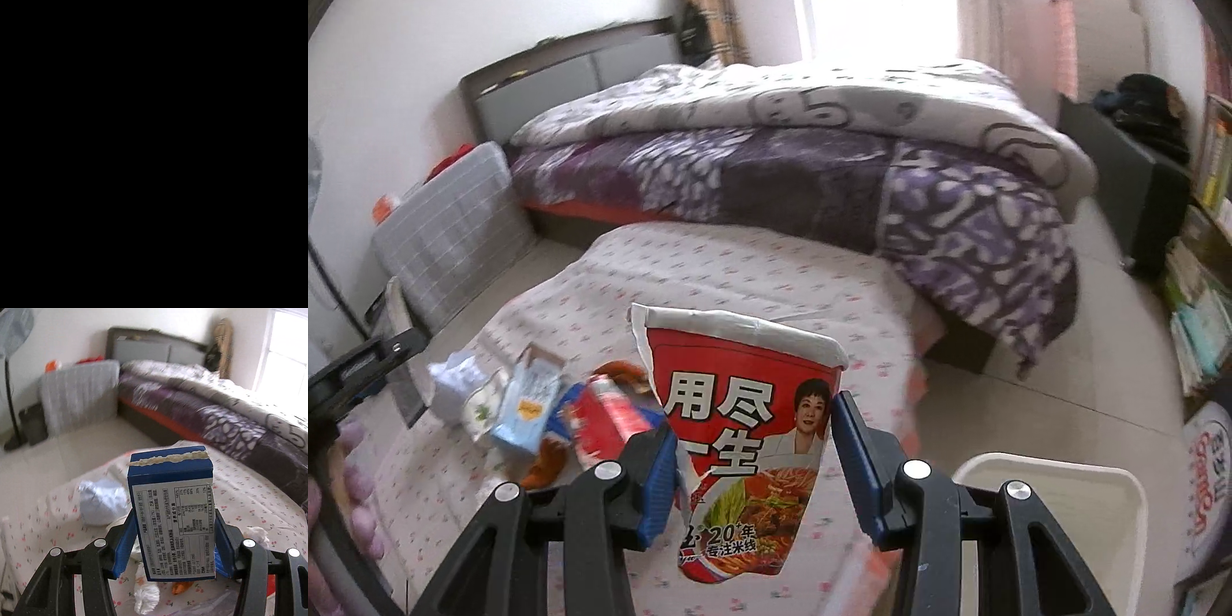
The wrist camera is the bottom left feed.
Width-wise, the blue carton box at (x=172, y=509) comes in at 2 in.
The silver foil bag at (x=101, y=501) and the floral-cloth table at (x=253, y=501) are 14 in apart.
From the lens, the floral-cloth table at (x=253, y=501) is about 15 in away.
